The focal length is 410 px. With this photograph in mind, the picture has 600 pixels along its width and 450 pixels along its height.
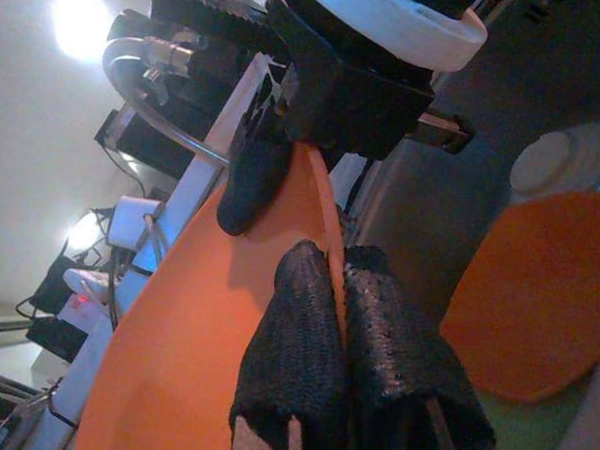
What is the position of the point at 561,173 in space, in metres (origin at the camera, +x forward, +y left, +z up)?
(0.396, -0.261, 0.051)

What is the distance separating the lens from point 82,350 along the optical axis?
497 mm

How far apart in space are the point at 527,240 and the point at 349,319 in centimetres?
38.0

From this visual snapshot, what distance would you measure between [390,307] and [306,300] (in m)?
0.015

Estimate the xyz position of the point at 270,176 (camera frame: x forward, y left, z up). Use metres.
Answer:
(0.161, 0.012, 0.019)

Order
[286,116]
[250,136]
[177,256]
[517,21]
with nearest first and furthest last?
[286,116]
[250,136]
[177,256]
[517,21]

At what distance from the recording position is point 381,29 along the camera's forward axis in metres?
0.090

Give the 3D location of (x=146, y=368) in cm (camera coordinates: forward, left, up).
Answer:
(22.4, 8.7, -8.1)

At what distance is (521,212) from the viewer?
1.321 ft

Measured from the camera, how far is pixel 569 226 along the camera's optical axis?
35.0cm

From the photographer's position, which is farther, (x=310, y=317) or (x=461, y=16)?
(x=461, y=16)

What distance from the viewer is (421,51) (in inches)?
3.73

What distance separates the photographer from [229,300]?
18.5 centimetres

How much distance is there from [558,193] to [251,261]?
0.348 meters

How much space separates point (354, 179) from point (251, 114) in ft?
1.435

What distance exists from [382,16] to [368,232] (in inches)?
16.38

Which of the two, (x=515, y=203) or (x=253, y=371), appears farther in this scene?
(x=515, y=203)

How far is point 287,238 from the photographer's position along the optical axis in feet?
0.504

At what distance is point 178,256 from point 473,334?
0.296 metres

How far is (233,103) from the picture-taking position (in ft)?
1.849

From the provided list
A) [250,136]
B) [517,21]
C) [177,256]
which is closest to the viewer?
[250,136]

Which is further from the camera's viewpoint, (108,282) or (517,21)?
(108,282)

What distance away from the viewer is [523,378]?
31.4 centimetres
